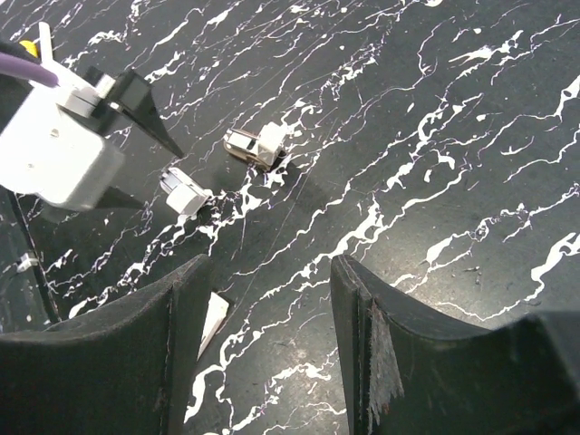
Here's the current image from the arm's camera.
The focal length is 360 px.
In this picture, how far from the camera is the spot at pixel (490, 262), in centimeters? approximately 27.0 cm
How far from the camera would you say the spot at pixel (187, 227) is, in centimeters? approximately 36.1 cm
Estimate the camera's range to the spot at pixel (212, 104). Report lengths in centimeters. approximately 39.6 cm
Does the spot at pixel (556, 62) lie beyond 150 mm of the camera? yes
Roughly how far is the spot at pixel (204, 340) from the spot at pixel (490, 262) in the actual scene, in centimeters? approximately 24.6 cm
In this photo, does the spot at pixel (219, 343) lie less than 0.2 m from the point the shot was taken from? no
